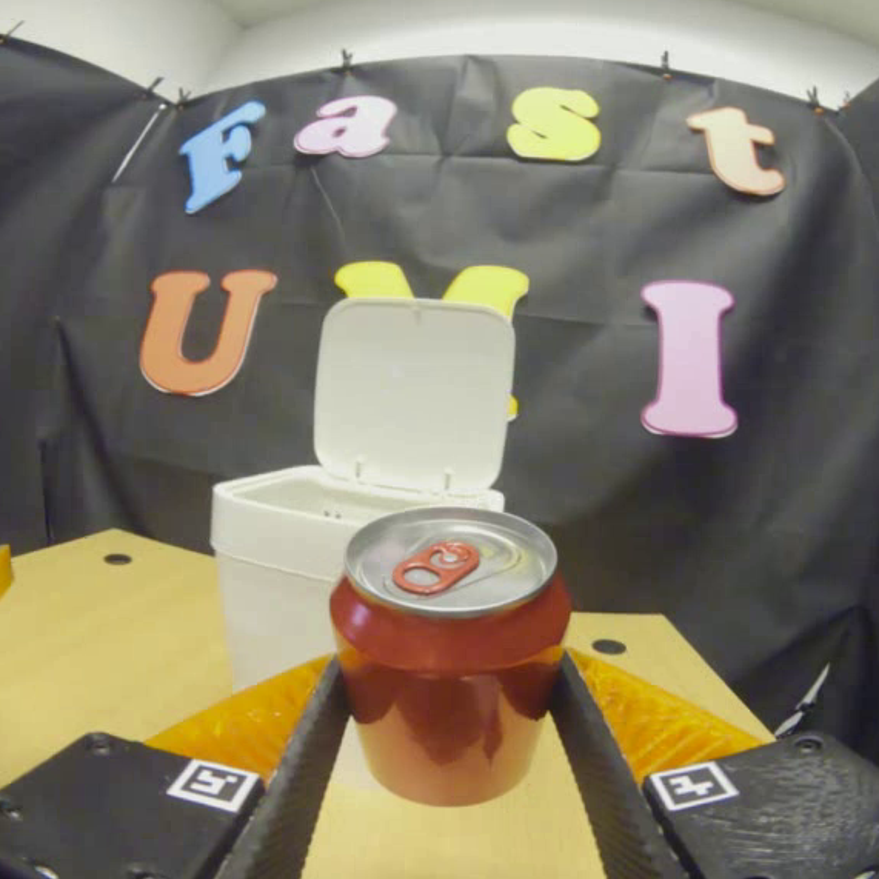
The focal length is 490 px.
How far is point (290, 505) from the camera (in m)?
0.426
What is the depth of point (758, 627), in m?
0.730
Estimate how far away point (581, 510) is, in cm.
79.4
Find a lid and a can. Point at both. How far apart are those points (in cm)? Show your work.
Lid: at (416, 354), depth ≈ 46.7 cm
Can: at (450, 605), depth ≈ 10.1 cm
Offset in the image plane ≈ 13.8 cm
Depth offset = 46.7 - 10.1 = 36.6 cm
Total distance = √(offset in the image plane² + depth offset²) = √(13.8² + 36.6²) = 39.1 cm
